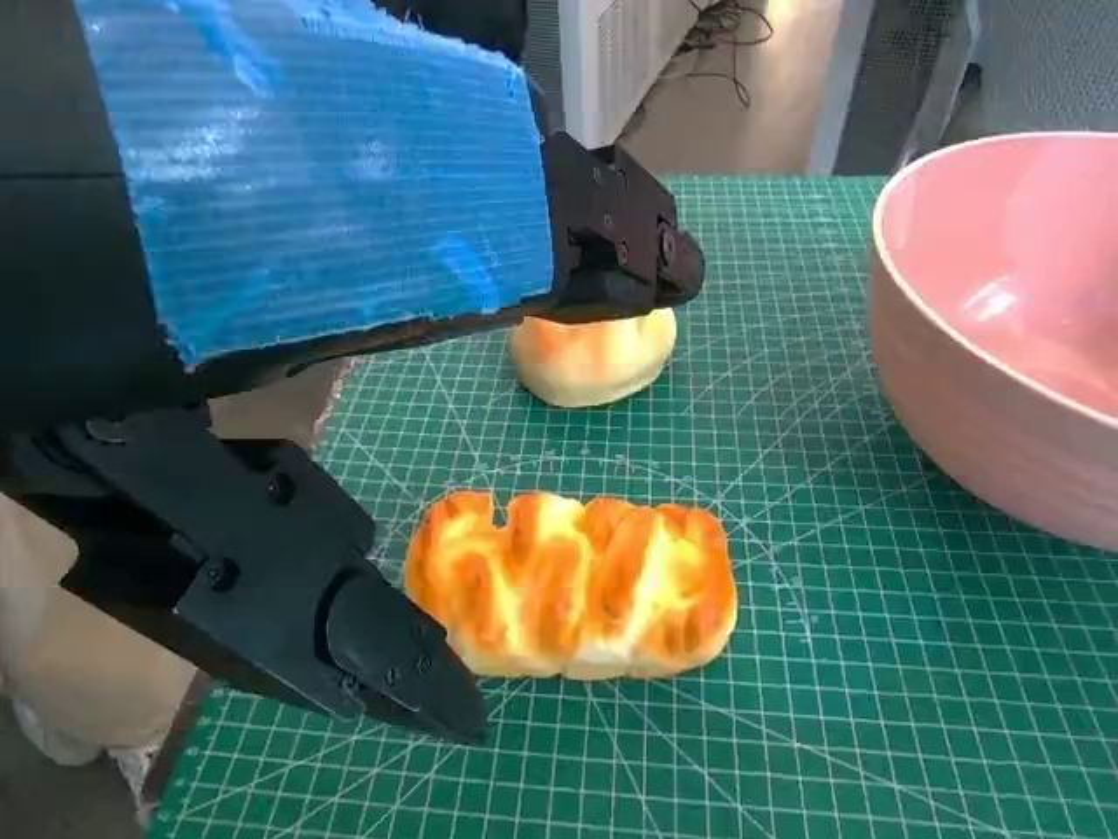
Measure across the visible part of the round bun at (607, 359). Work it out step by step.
Actual size ~ 7.5 cm
Opposite edges: (515, 365), (672, 355)
Size in the image = sqrt((672 - 515)**2 + (365 - 355)**2) = 157 px
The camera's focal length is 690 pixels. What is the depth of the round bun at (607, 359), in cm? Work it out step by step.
Distance from the camera = focal length * actual size / size in the image = 690 * 7.5 / 157 = 33.0 cm
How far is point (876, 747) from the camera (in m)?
0.221
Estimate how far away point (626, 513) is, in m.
0.238
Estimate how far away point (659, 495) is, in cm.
29.4
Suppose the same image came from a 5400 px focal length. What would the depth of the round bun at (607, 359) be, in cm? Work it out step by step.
Distance from the camera = focal length * actual size / size in the image = 5400 * 7.5 / 157 = 258.0 cm
